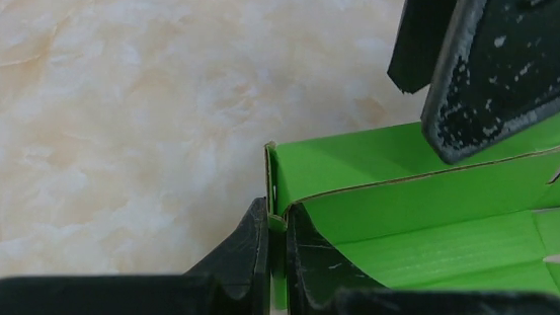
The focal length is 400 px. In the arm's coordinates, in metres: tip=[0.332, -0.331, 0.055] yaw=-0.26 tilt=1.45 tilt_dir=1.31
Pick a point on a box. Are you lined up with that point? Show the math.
Box: at (486, 222)
Where the gripper would land, going straight down: (279, 208)
Error right in the picture: about 0.097 m
Error up in the picture: about 0.010 m (measured in the arm's xy plane; from this camera angle, the point appears below the landing spot)
Picture right, in the arm's axes = (cos(yaw), sin(yaw)) = (cos(-0.26), sin(-0.26)) = (0.966, -0.257)
Picture up, in the arm's axes = (-sin(yaw), cos(yaw)) = (0.257, 0.966)
Move = error right * picture right + error up * picture up = 0.097 * (0.966, -0.257) + 0.010 * (0.257, 0.966) = (0.096, -0.015) m
New position = tip + move = (0.332, -0.331) + (0.096, -0.015) = (0.428, -0.346) m
Distance to move = sqrt(0.096^2 + (-0.015)^2) = 0.097 m
Lined up (within 0.02 m)? 0.097 >= 0.02, so no
